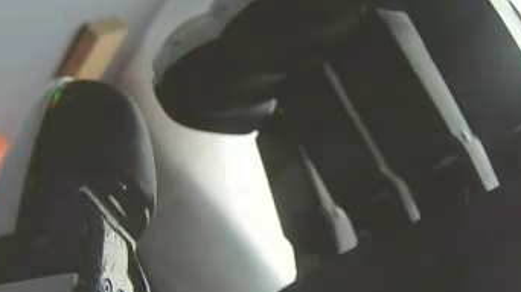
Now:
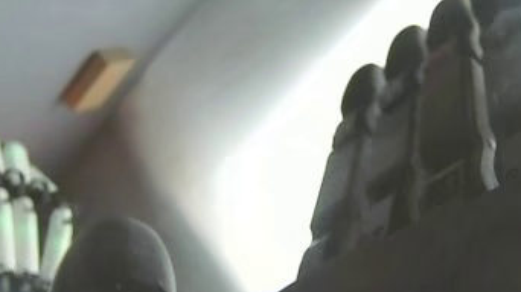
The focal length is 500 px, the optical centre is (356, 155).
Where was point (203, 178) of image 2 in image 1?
[213, 146]
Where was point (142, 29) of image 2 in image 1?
out of view
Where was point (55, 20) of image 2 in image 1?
out of view
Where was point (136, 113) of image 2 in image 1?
[139, 83]
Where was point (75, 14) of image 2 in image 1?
out of view
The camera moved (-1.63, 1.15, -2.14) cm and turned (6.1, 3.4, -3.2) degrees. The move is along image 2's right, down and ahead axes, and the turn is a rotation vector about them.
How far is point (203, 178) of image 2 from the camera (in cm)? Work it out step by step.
Same point in image 1: (213, 146)
Lens distortion: small
With the camera's turn undone = (213, 146) rotated by (-6.1, -3.4, 3.2) degrees = (179, 191)
Disparity in x = 179 − 203 = -24 px
Pixels from centre = 179 − 356 = -177 px
Depth = (focal length × move right − pixels from centre × move ahead) ÷ disparity = (500 × (-1.63) − (-177) × (-2.14)) ÷ (-24) = (-815 − 378.78) ÷ (-24) = -1193.78 ÷ (-24) = 49.7 cm
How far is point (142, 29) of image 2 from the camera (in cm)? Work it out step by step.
Same point in image 1: out of view, so can't triangulate
Depth by eye ≈ 40.5 cm
